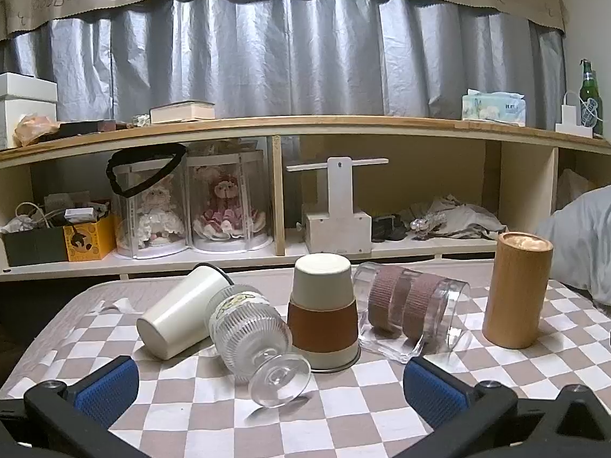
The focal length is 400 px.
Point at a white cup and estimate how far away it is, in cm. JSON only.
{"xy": [171, 326], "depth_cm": 40.8}
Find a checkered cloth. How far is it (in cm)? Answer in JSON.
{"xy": [189, 415], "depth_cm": 33.8}
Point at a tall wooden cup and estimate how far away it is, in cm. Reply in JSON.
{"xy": [524, 255], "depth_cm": 36.5}
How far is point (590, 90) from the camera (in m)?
0.85
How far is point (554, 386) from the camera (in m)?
0.32
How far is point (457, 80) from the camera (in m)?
1.02
